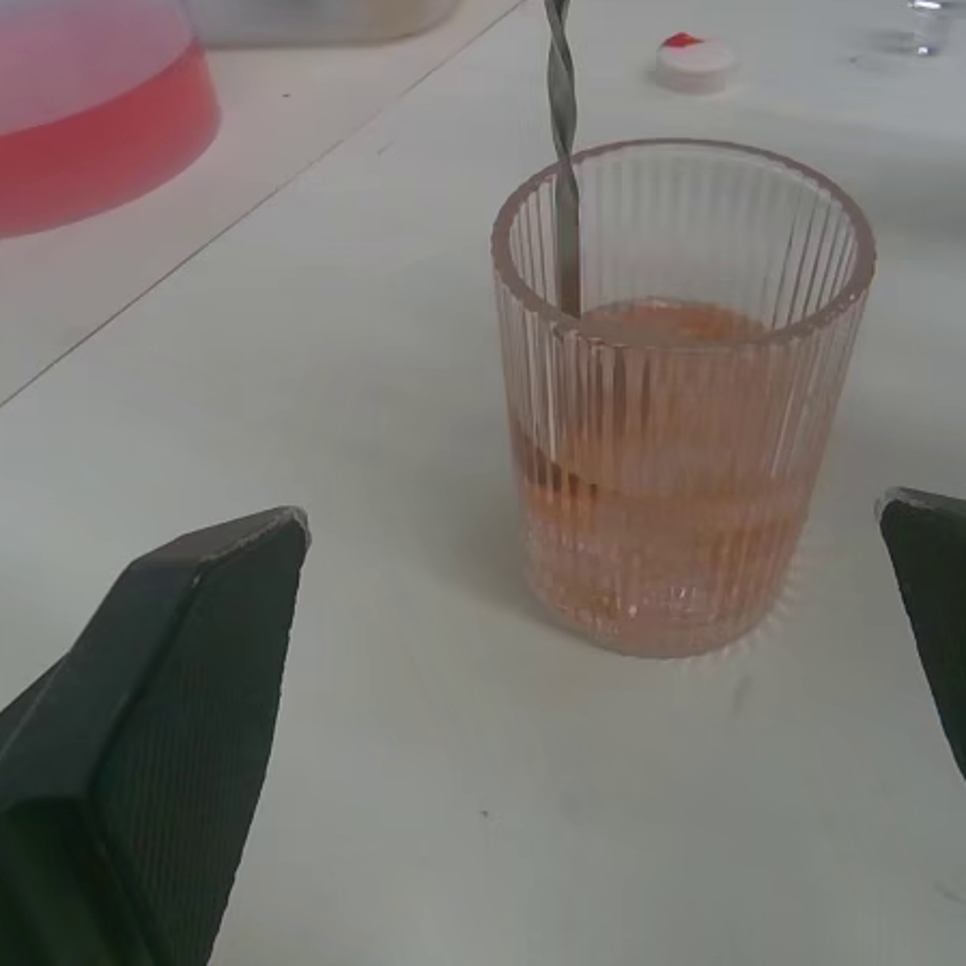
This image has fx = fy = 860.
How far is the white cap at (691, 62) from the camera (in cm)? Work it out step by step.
True size ≈ 3.6 cm
Opposite edges: (657, 62), (734, 62)
Apparent size = 734 - 657 = 77 px
Depth = focal length * true size / apparent size = 860 * 3.6 / 77 = 40.2 cm
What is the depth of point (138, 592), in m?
0.071
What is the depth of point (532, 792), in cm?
17.9
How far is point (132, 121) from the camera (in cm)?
34.1
